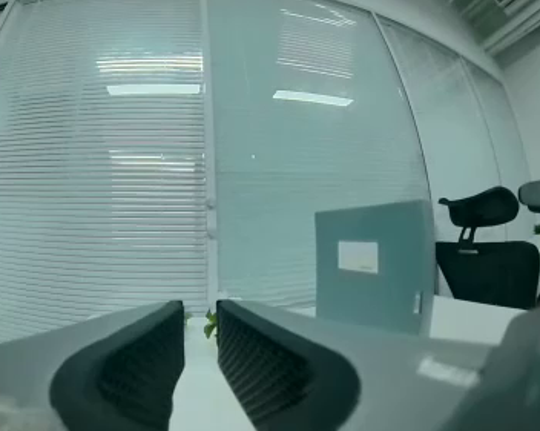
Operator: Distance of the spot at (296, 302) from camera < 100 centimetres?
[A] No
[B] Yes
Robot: [B] Yes
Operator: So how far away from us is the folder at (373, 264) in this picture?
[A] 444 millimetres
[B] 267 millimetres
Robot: [A] 444 millimetres
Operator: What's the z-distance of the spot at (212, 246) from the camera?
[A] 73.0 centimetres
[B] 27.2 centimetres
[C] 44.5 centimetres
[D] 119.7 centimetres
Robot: [A] 73.0 centimetres
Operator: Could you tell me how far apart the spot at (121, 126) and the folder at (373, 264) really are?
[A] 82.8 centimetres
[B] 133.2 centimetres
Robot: [A] 82.8 centimetres
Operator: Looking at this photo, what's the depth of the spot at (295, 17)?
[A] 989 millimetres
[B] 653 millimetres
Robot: [A] 989 millimetres
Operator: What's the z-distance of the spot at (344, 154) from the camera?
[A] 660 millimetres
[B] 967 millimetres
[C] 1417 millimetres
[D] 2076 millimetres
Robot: [B] 967 millimetres
